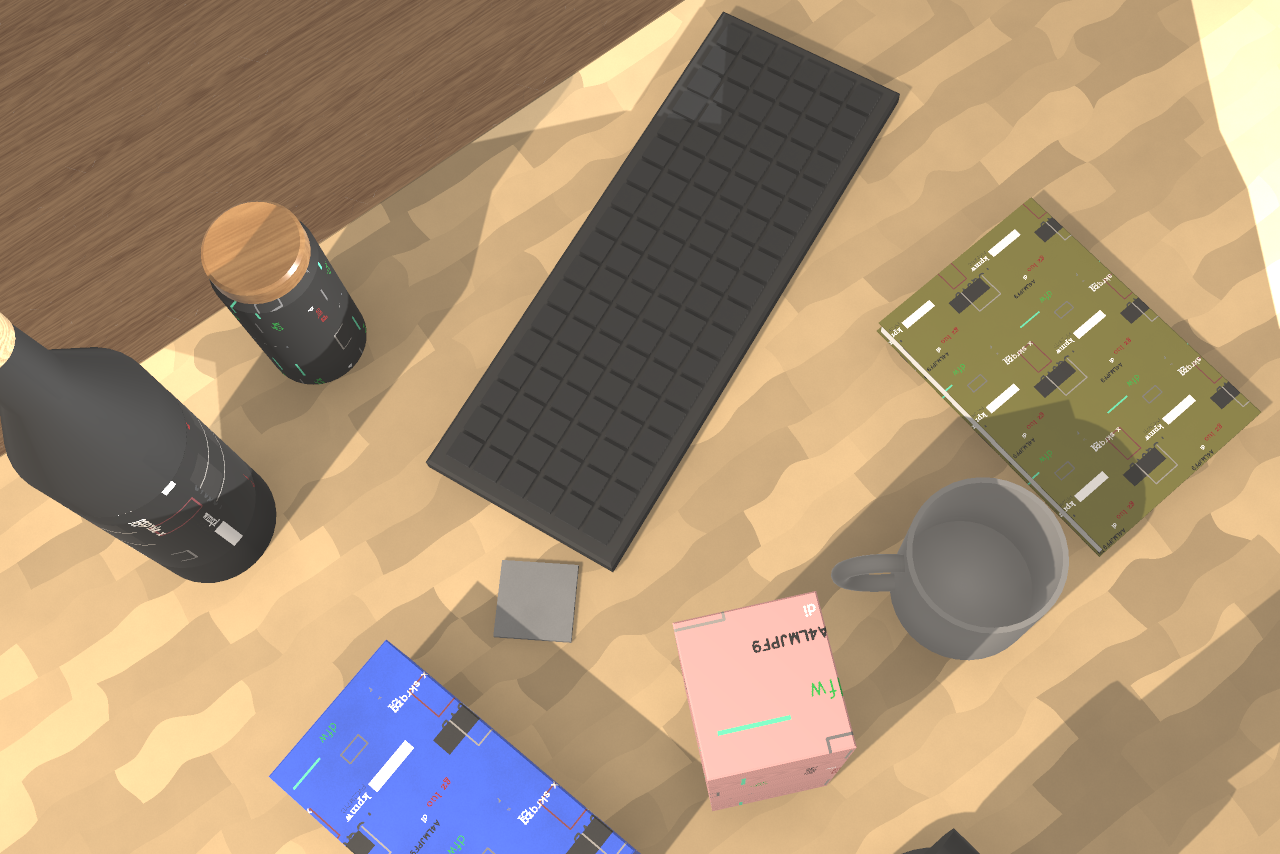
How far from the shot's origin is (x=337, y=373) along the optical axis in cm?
86.9

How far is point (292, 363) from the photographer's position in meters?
0.841

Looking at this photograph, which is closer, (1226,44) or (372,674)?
(372,674)

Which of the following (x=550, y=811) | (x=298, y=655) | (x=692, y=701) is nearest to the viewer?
(x=692, y=701)

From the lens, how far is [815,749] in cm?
60.0

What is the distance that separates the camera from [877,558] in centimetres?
75.1

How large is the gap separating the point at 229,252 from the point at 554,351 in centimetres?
20.1

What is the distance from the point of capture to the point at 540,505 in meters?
0.829

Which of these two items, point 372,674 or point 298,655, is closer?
point 372,674

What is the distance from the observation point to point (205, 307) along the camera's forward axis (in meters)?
1.680

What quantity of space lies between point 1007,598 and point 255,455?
17.91 inches

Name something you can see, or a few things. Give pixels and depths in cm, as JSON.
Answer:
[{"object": "keyboard", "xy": [663, 290], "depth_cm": 86.9}, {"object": "book", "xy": [1067, 374], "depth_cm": 84.0}]

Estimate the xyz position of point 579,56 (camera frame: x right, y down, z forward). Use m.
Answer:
(-0.075, -0.459, 1.761)

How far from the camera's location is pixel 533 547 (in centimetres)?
83.9

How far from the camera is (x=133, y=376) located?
2.210 feet

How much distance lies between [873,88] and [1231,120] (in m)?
0.227

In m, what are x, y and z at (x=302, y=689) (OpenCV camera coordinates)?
(-0.195, 0.151, 0.820)

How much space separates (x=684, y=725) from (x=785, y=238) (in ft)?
0.987
